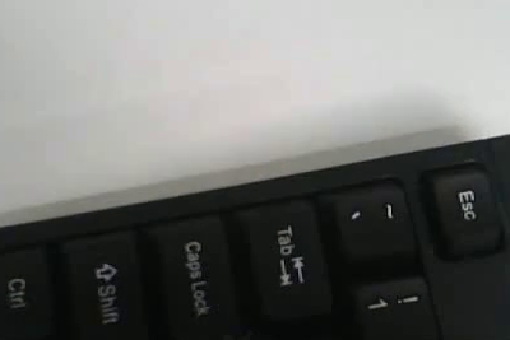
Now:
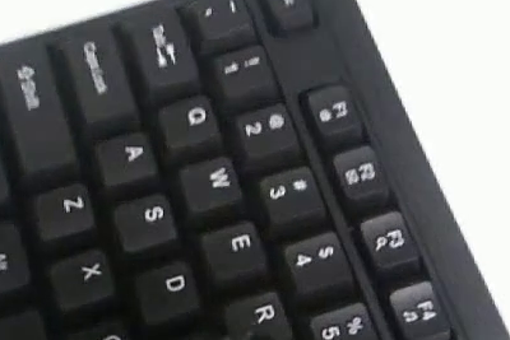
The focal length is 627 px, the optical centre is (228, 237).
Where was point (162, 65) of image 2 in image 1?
[285, 284]
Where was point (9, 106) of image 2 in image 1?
[79, 316]
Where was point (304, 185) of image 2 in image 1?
out of view
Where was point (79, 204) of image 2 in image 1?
out of view
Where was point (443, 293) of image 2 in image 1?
out of view
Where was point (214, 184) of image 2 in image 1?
out of view
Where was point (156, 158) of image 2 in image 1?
out of view
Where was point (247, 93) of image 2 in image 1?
out of view
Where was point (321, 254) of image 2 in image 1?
out of view
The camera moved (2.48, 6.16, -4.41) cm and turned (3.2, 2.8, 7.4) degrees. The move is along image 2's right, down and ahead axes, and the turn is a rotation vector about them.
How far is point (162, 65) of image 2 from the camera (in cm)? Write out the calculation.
Same point in image 1: (285, 284)
Lens distortion: small
Without the rotation = (285, 284) rotated by (-3.2, -2.8, -7.4) degrees = (262, 313)
Shift in y = 313 - 65 = 248 px
Pixels from centre = 313 - 237 = 76 px
Depth = (focal length * move down - pixels from centre * move ahead) / shift = (627 * 6.16 - 76 * (-4.41)) / 248 = (3862.32 - (-335.16)) / 248 = 4197.48 / 248 = 16.9 cm
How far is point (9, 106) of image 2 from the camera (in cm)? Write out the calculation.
Same point in image 1: (79, 316)
Lens distortion: small
Without the rotation = (79, 316) rotated by (-3.2, -2.8, -7.4) degrees = (59, 374)
Shift in y = 374 - 106 = 268 px
Pixels from centre = 374 - 237 = 137 px
Depth = (focal length * move down - pixels from centre * move ahead) / shift = (627 * 6.16 - 137 * (-4.41)) / 268 = (3862.32 - (-604.17)) / 268 = 4466.49 / 268 = 16.7 cm
